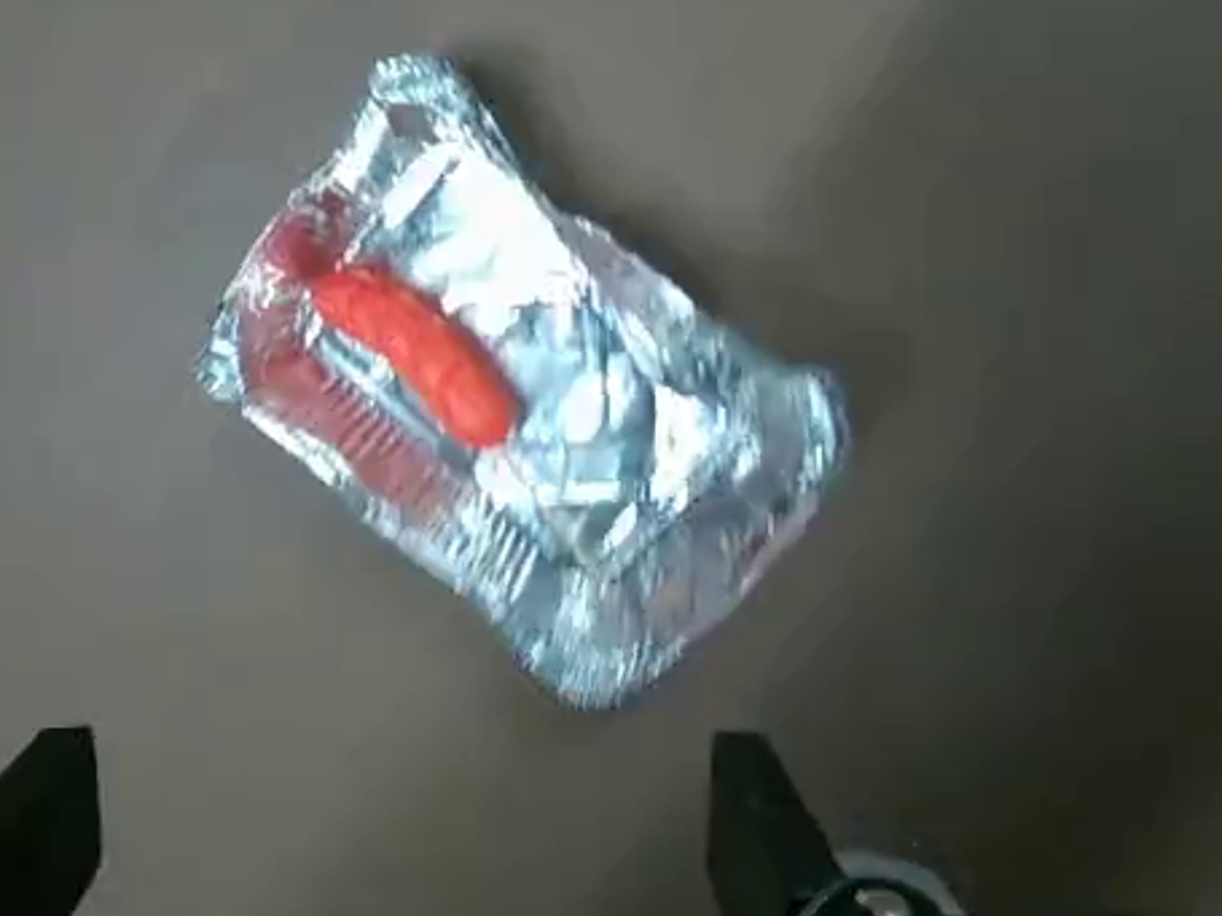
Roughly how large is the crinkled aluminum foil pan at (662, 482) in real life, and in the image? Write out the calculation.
Physical size ≈ 22.6 cm
Edges: (286, 204), (752, 584)
Apparent size = sqrt((752 - 286)^2 + (584 - 204)^2) = 601 px
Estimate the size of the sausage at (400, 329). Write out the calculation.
Physical size ≈ 9.8 cm
Edges: (333, 268), (512, 431)
Apparent size = sqrt((512 - 333)^2 + (431 - 268)^2) = 242 px
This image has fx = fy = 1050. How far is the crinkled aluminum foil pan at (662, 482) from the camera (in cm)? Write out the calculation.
Depth = focal length * physical size / apparent size = 1050 * 22.6 / 601 = 39.5 cm
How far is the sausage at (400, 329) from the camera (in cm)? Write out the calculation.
Depth = focal length * physical size / apparent size = 1050 * 9.8 / 242 = 42.5 cm
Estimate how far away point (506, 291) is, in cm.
41.5
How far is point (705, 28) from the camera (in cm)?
40.4
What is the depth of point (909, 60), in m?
0.397
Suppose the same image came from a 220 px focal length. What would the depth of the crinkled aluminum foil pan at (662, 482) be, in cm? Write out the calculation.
Depth = focal length * physical size / apparent size = 220 * 22.6 / 601 = 8.3 cm
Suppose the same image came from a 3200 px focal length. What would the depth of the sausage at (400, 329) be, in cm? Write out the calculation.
Depth = focal length * physical size / apparent size = 3200 * 9.8 / 242 = 129.6 cm
